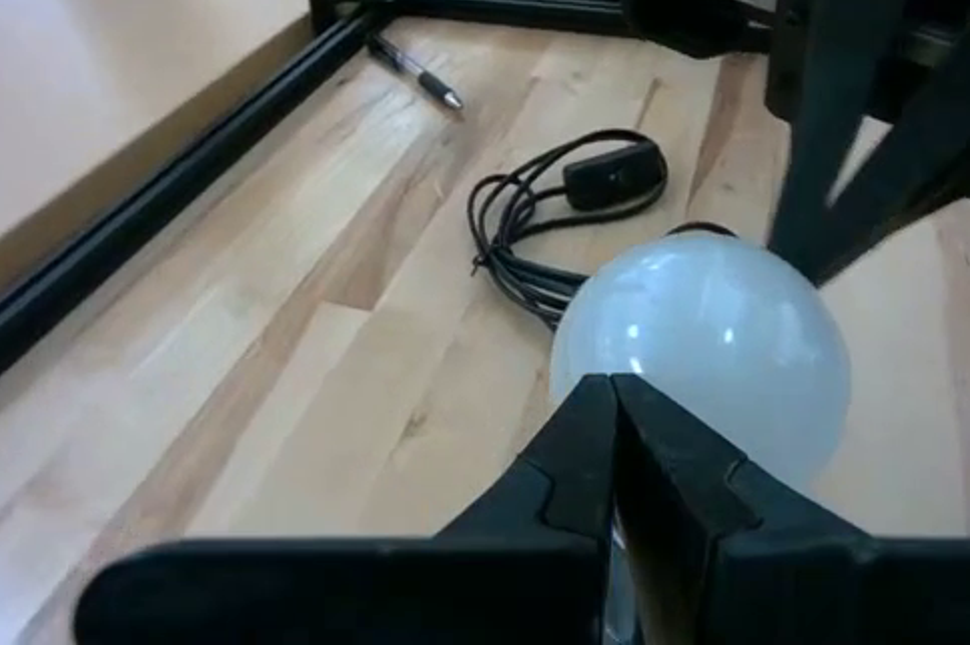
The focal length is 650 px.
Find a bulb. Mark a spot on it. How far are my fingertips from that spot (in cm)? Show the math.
Where the fingertips would meet: pixel (614, 404), depth ≈ 11.0 cm
Bulb: pixel (698, 315), depth ≈ 11.9 cm
Forward = object depth - fingertip depth = 11.9 - 11.0 = 0.9 cm
Right of the fingertips ≈ 1.6 cm
Down from the fingertips ≈ -1.4 cm
Total distance = √(forward² + right² + down²) = √(0.9² + 1.6² + (-1.4)²) = 2.3 cm
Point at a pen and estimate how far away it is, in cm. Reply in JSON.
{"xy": [385, 53], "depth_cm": 50.9}
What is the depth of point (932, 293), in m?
0.323
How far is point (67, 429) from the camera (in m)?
0.277
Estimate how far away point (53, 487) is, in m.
0.258
